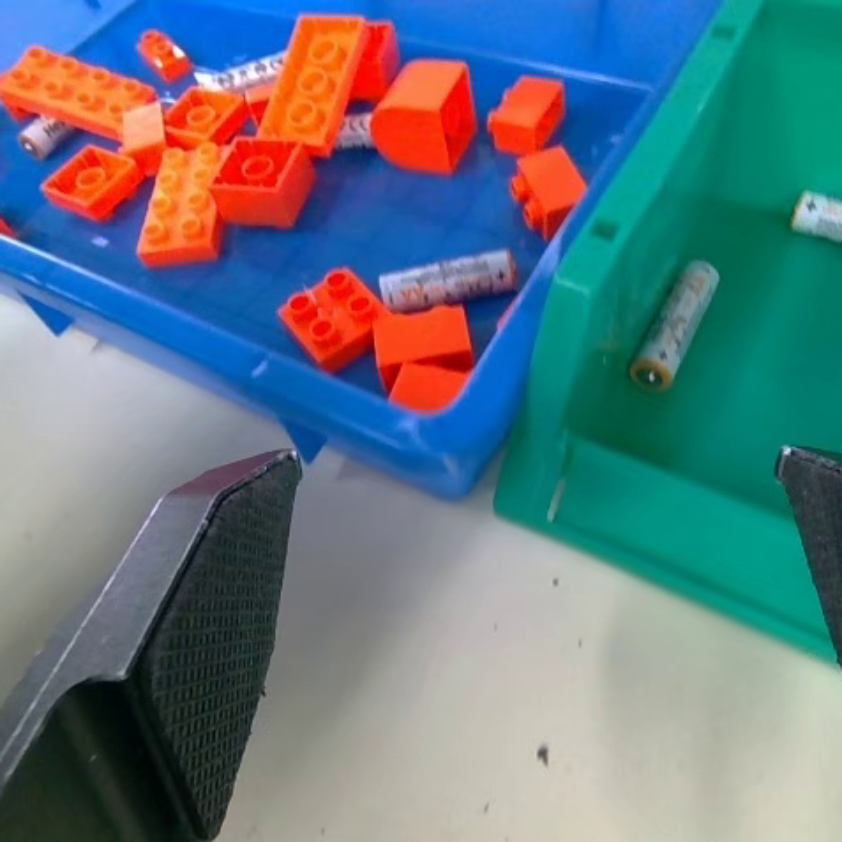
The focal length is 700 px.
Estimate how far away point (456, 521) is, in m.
0.226
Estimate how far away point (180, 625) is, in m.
0.064
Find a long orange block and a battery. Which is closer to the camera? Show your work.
Long orange block: pixel (306, 110), depth ≈ 30.1 cm
Battery: pixel (655, 366), depth ≈ 23.7 cm
Compare the depths: 23.7 < 30.1
Closer to the camera: battery
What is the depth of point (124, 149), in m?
0.315
